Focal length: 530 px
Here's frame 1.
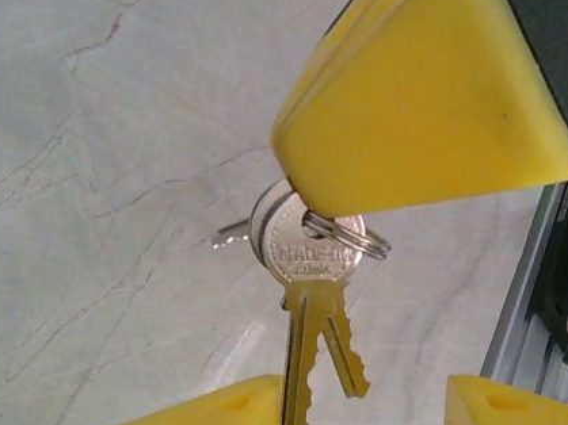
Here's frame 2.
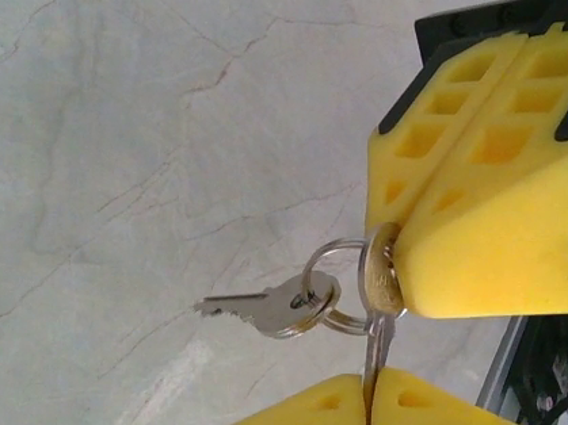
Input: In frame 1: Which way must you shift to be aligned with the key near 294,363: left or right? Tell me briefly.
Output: Relative to my fingers, the key near 294,363 is on my left.
